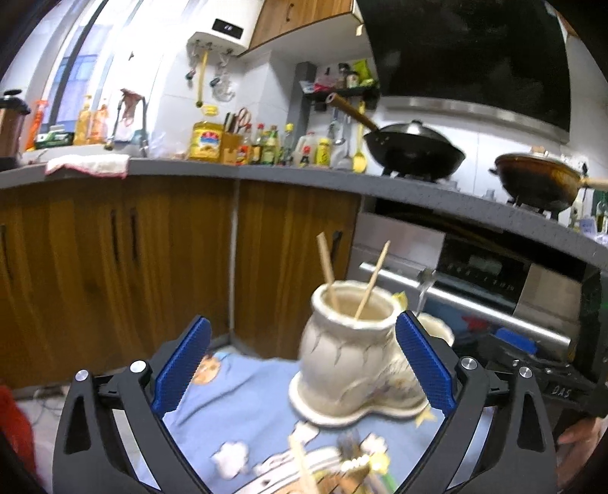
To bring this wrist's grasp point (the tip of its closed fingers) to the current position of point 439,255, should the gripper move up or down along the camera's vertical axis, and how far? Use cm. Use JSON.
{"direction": "up", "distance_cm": 2.6}

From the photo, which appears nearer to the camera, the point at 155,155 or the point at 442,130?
the point at 442,130

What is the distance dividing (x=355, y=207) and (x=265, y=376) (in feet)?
1.277

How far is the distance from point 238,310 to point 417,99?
3.806 feet

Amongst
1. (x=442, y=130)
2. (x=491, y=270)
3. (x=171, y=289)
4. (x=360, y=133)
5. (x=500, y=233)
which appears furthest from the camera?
(x=360, y=133)

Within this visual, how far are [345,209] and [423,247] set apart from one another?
197mm

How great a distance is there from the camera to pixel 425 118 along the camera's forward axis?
81.3cm

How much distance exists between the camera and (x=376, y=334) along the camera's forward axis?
17.5 cm

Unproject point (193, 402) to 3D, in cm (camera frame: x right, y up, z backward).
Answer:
(-12.5, -17.1, -20.2)

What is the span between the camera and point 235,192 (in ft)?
2.577

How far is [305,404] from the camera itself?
220 mm

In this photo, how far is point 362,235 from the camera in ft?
1.654

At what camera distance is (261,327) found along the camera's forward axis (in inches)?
31.58

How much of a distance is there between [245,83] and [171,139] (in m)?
0.557

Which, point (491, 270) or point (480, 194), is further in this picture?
point (480, 194)

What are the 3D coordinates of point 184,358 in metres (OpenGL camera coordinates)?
(-0.047, -0.042, -0.077)

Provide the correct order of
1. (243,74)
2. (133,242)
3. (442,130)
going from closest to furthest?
(133,242), (442,130), (243,74)

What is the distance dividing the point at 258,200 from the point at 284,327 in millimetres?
411

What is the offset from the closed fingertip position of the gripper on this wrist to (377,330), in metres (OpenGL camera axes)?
(0.058, -0.028, -0.041)

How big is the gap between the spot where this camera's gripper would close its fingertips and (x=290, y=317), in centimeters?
58.8

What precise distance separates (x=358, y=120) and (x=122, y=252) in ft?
2.445

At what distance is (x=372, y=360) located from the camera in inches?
7.06

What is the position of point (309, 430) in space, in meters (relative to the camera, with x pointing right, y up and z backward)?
(0.006, -0.199, -0.204)

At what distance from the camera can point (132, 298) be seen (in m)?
0.578

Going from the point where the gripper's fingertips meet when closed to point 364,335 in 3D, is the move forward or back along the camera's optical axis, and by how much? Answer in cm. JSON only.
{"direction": "forward", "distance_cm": 4.4}

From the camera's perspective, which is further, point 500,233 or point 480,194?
point 480,194

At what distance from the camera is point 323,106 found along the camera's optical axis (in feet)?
3.720
